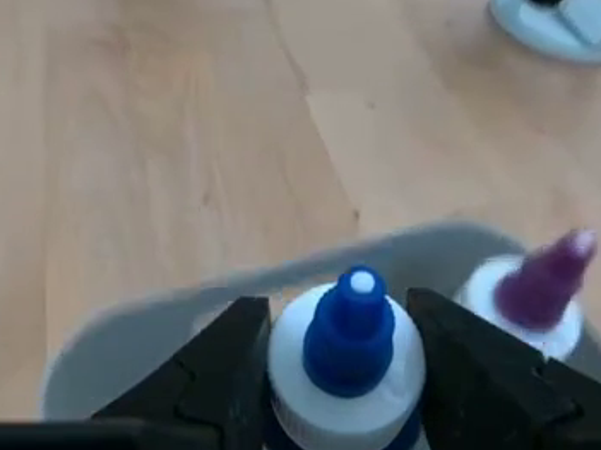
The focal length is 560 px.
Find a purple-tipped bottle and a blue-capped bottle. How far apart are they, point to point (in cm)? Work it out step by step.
Purple-tipped bottle: at (540, 288), depth ≈ 11.6 cm
Blue-capped bottle: at (345, 348), depth ≈ 8.4 cm
Gap in the image plane ≈ 4.4 cm
Depth gap = 11.6 − 8.4 = 3.2 cm
Total distance = √(gap in the image plane² + depth gap²) = √(4.4² + 3.2²) = 5.4 cm
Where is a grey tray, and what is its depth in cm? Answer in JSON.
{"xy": [428, 255], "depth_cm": 16.9}
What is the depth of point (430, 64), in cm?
35.8
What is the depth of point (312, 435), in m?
0.092
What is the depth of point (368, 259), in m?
0.161
